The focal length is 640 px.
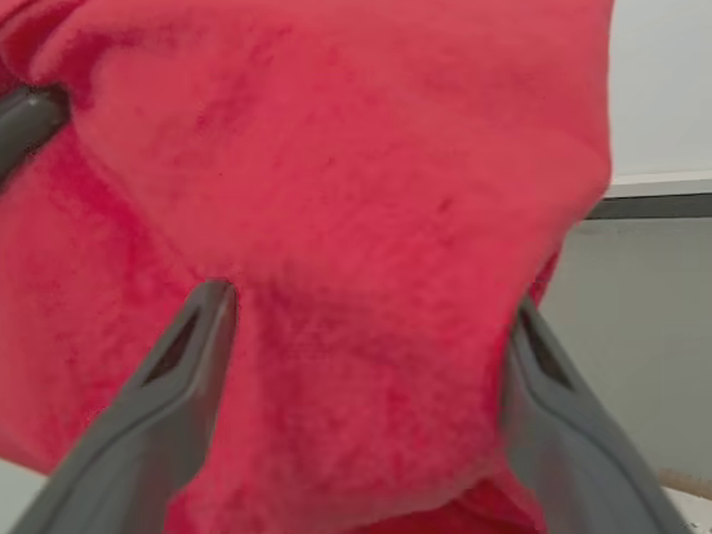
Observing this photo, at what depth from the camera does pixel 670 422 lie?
625 mm

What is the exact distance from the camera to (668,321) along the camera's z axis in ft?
2.315

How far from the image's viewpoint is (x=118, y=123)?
135mm

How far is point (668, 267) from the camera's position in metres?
0.759

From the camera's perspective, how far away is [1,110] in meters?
0.153

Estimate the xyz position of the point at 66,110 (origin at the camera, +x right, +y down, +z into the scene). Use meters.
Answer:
(-0.070, -0.038, 0.152)

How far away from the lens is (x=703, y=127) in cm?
67.6

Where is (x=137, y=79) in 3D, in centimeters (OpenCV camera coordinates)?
(-4.6, -4.0, 13.3)

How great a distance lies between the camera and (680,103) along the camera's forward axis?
2.198ft

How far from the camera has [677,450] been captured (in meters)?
0.600

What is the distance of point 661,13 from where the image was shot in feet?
1.988

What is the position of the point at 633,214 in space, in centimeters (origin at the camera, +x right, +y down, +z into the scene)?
(37.1, -7.0, 82.6)
